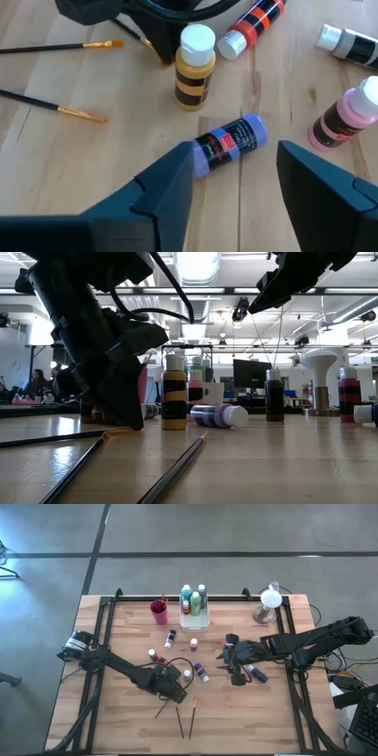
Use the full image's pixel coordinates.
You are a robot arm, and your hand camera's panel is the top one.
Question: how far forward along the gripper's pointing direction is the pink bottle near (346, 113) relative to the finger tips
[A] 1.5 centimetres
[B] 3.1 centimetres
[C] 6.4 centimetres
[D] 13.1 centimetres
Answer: D

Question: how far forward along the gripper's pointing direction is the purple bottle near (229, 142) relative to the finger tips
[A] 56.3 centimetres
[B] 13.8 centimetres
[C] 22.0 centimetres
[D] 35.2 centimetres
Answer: B

